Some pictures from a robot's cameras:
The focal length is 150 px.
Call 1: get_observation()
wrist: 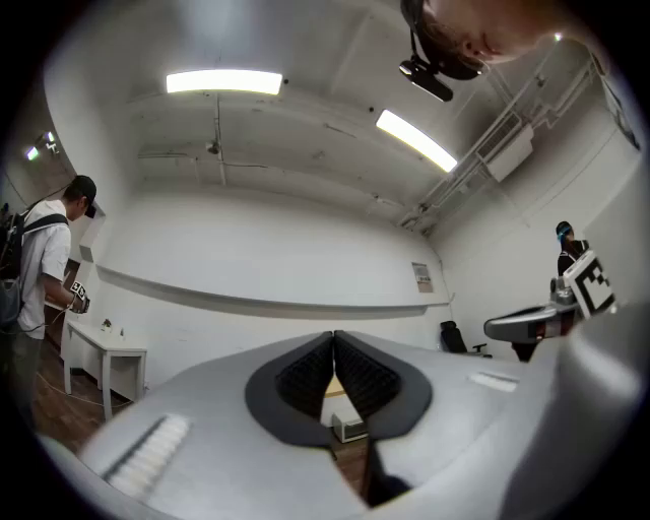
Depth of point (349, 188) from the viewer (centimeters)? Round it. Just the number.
208
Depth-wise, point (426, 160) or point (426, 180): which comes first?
point (426, 160)
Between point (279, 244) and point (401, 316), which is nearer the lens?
point (279, 244)
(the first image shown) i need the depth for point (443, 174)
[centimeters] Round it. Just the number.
190
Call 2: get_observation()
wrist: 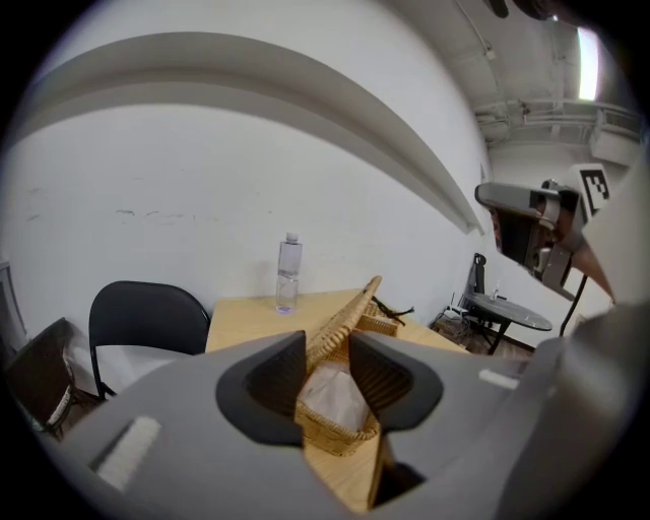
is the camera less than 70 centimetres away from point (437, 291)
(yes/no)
No.
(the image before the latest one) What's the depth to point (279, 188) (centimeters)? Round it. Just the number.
210
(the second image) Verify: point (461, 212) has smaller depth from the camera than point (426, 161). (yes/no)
No.
